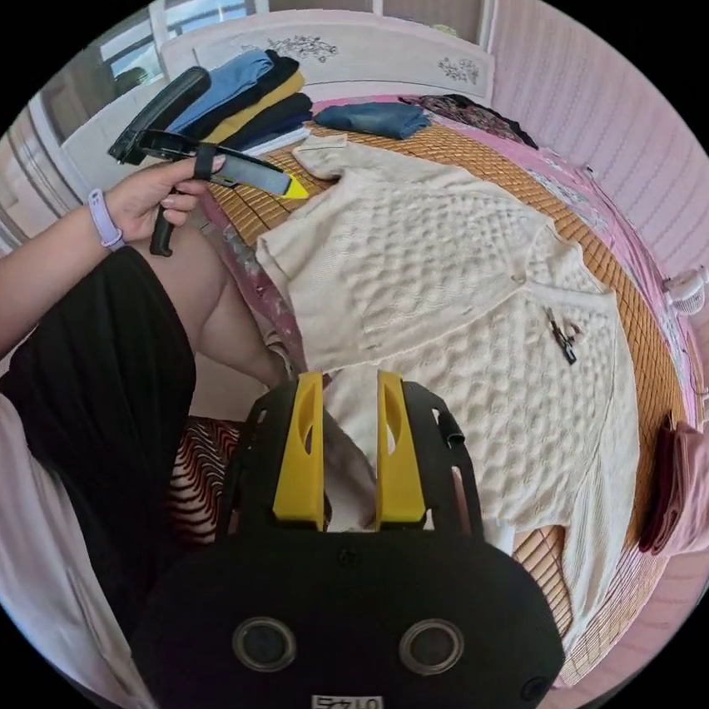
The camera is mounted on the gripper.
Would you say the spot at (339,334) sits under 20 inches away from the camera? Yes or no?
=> yes
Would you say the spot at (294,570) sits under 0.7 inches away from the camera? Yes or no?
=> no
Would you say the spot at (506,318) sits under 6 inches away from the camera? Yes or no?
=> no
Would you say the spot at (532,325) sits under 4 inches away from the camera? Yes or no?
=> no
